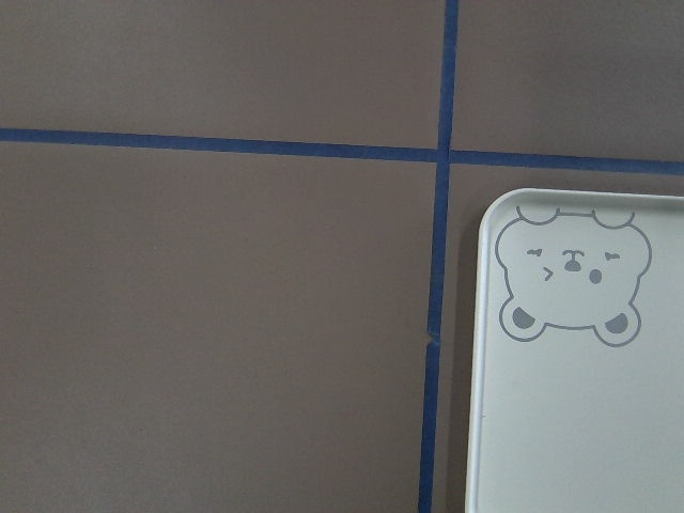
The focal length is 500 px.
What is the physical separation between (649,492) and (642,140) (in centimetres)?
25.7

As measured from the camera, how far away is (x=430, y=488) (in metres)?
0.36

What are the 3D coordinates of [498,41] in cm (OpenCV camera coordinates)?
(11.6, -16.3, 37.0)

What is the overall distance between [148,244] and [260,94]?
14.1 cm

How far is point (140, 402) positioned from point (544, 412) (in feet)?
0.98

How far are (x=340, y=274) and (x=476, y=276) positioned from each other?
0.329 ft

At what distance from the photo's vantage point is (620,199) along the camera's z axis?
0.36m

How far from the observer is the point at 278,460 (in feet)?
1.21

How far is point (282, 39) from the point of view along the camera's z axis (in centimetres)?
37.6

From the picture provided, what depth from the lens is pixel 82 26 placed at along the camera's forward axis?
1.250ft

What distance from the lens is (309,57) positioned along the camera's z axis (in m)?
0.38

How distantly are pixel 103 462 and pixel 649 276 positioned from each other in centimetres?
42.8

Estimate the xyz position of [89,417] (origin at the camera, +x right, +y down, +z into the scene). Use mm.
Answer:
(-191, 119, 374)

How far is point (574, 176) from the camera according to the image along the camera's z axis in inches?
14.44

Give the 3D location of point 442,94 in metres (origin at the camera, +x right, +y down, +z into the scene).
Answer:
(0.075, -0.123, 0.371)

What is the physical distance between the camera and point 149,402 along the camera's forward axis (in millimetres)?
373

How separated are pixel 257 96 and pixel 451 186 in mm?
161

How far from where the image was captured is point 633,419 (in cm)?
36.0
